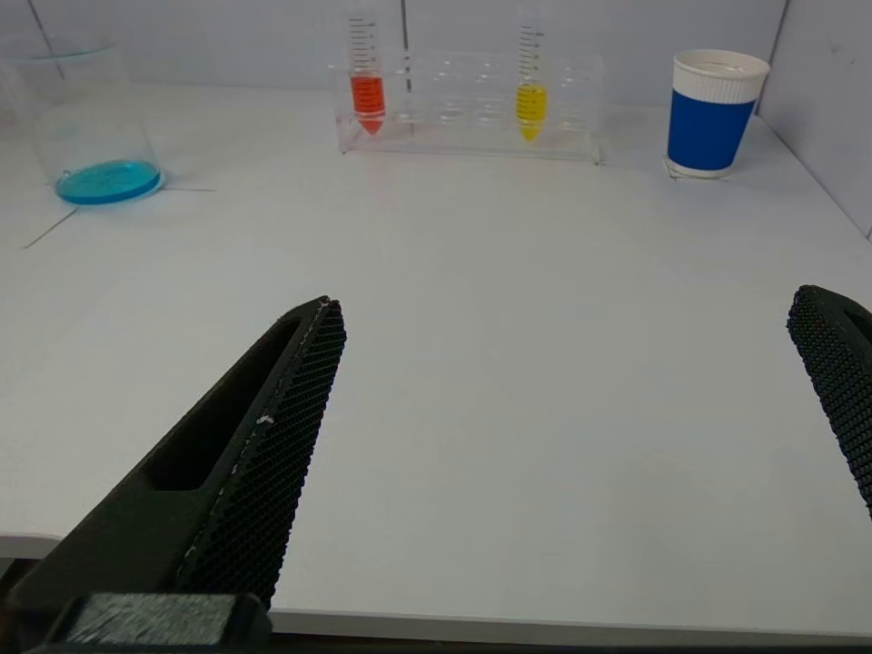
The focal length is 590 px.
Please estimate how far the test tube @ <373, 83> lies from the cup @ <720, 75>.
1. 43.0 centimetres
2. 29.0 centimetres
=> 2
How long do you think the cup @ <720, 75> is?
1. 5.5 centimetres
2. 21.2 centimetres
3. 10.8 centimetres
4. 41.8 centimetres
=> 3
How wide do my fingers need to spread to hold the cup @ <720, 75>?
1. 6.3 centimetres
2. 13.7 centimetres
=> 1
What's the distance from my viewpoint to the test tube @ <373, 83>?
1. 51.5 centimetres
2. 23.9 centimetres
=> 1
